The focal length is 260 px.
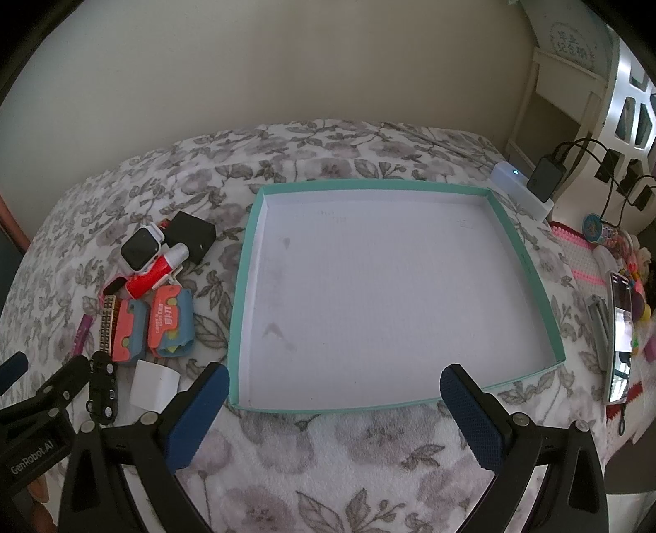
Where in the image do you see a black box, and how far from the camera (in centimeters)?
(190,234), 24.0 centimeters

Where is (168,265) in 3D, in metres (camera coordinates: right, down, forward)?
(-0.153, -0.004, 0.211)

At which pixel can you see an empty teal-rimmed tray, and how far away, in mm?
(262,197), 277 mm

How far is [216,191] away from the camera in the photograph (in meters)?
0.322

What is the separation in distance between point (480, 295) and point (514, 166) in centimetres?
46.7

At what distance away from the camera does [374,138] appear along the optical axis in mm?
396

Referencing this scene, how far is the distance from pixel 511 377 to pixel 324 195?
0.893ft

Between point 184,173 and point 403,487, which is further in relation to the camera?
point 184,173

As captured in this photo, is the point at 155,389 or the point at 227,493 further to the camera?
the point at 155,389

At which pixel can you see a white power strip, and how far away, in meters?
[521, 186], 0.294 meters

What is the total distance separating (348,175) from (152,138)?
0.526m

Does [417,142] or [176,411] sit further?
[417,142]

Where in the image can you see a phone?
(620, 338)

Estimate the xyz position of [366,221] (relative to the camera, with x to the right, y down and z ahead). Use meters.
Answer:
(0.041, -0.049, 0.274)

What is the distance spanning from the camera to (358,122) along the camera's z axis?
1.434 feet

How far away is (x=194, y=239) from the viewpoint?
0.238m

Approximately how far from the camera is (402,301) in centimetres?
21.7

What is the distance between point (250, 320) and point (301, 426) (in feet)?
0.323

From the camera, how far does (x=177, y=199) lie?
325mm

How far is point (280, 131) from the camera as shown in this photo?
42.6 centimetres

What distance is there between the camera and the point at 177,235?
235 mm
